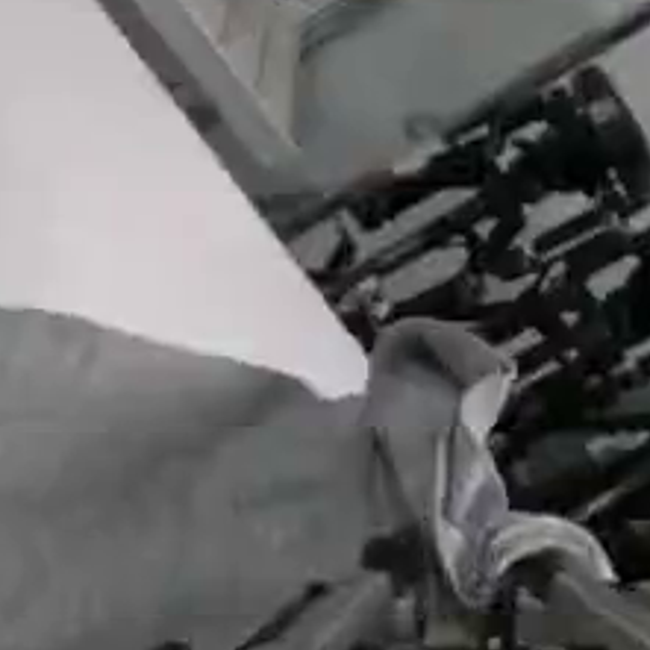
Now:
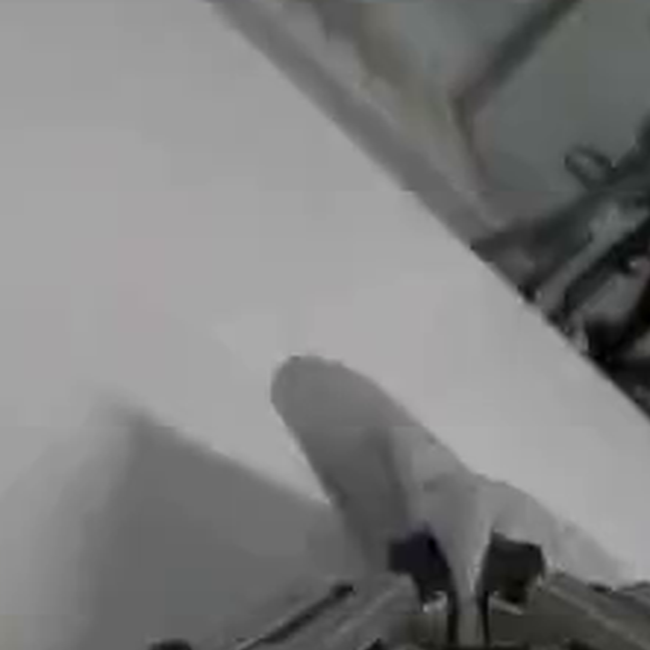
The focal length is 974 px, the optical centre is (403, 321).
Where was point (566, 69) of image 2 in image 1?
[413, 22]
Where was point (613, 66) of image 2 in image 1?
[455, 24]
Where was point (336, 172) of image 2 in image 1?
out of view
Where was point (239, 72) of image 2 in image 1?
out of view
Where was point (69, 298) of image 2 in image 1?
out of view
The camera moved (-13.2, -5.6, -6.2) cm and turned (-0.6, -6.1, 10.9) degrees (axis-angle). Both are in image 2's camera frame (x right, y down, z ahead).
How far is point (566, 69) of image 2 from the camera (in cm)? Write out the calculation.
Match in image 1: (413, 22)
Lens distortion: small
With the camera's turn undone = (413, 22) rotated by (0.6, 6.1, -10.9) degrees = (458, 3)
Shift in x = 458 − 566 = -108 px
Pixels from centre = 458 − 403 = 55 px
Depth = (focal length × move right − pixels from centre × move ahead) ÷ shift = (974 × (-13.2) − 55 × (-6.2)) ÷ (-108) = (-12856.8 − (-341)) ÷ (-108) = -12515.8 ÷ (-108) = 115.9 cm
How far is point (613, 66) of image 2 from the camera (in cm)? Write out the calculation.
Match in image 1: (455, 24)
Lens distortion: small
With the camera's turn undone = (455, 24) rotated by (0.6, 6.1, -10.9) degrees = (501, -4)
Shift in x = 501 − 613 = -112 px
Pixels from centre = 501 − 403 = 98 px
Depth = (focal length × move right − pixels from centre × move ahead) ÷ shift = (974 × (-13.2) − 98 × (-6.2)) ÷ (-112) = (-12856.8 − (-607.6)) ÷ (-112) = -12249.2 ÷ (-112) = 109.4 cm
